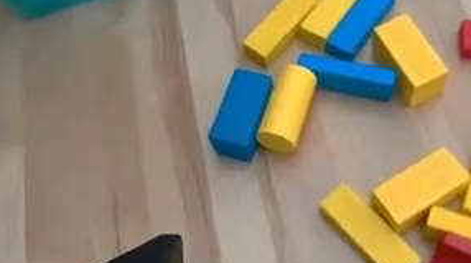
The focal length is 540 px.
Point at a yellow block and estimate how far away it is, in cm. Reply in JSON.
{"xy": [346, 211], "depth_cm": 36.8}
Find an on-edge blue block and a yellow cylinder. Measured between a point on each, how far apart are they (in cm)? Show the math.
On-edge blue block: at (349, 78), depth ~ 40.3 cm
Yellow cylinder: at (295, 83), depth ~ 39.8 cm
Offset across the image ~ 4.1 cm
Depth offset = 40.3 - 39.8 = 0.5 cm
Distance = sqrt(offset across the image**2 + depth offset**2) = sqrt(4.1**2 + 0.5**2) = 4.1 cm
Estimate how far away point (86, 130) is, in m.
0.429
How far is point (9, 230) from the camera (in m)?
0.399
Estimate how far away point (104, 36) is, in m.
0.466
